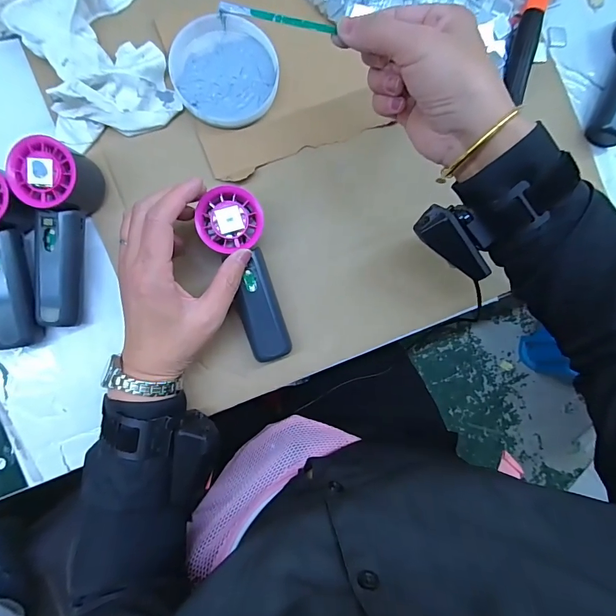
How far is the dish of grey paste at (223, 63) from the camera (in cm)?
37.0
